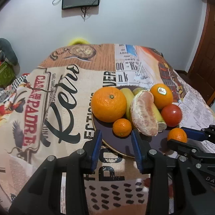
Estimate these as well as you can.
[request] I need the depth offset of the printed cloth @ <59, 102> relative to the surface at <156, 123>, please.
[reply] approximately 7cm
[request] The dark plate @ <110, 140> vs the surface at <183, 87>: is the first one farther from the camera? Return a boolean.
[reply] false
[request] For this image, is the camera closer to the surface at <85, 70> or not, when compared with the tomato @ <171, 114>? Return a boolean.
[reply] false
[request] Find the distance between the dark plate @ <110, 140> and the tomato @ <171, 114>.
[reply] approximately 13cm
